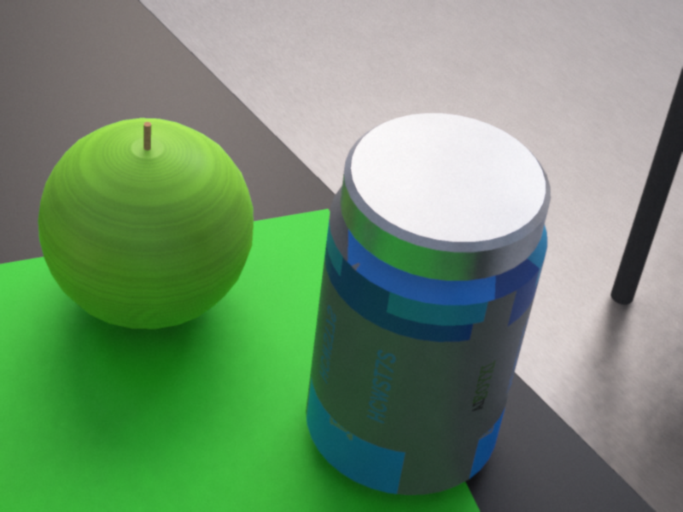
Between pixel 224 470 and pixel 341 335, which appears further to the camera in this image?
pixel 224 470

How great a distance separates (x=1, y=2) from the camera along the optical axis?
2.128 feet

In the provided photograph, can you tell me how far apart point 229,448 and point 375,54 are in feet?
5.274

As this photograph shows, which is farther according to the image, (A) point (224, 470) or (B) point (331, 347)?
(A) point (224, 470)

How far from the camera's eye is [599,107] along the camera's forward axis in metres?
2.010

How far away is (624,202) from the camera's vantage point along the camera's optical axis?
1869mm

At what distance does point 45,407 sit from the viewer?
0.486 m

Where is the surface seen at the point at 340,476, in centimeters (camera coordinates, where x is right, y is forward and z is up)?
(0.0, 47.7, -7.2)

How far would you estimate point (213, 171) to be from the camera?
0.486 m

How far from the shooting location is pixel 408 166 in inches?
16.42

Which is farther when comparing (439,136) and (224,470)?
(224,470)

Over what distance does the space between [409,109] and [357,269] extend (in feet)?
5.143

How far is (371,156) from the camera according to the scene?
1.374ft

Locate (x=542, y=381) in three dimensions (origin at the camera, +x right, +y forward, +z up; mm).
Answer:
(224, 1634, -139)

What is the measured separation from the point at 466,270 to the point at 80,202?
0.462 ft

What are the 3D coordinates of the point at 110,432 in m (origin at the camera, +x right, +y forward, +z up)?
(-0.076, 0.481, -0.058)

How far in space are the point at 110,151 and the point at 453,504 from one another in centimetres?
16.1

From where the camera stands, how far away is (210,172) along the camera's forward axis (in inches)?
19.06

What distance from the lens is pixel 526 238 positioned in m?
0.405

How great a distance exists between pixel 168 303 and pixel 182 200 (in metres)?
0.035

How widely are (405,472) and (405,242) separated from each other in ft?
0.308
